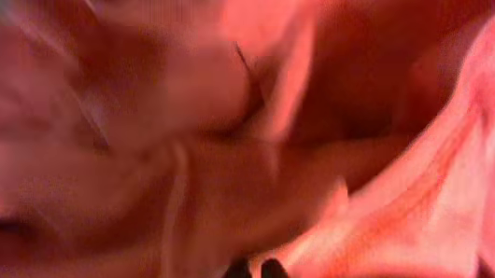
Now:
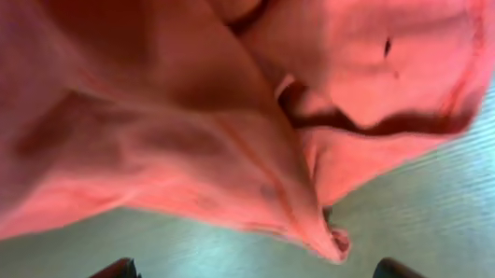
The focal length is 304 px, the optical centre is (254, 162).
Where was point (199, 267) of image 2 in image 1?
out of view
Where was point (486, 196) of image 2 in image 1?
out of view
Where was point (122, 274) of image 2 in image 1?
on the gripper
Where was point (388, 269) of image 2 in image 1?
on the gripper
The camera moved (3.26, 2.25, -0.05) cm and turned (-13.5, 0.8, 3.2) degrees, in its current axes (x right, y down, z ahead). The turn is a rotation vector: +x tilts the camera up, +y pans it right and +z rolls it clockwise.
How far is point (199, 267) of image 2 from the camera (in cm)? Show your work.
In image 1: out of view, so can't triangulate
Estimated depth ≈ 21.6 cm
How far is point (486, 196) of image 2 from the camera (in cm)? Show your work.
In image 1: out of view, so can't triangulate
Estimated depth ≈ 13.6 cm
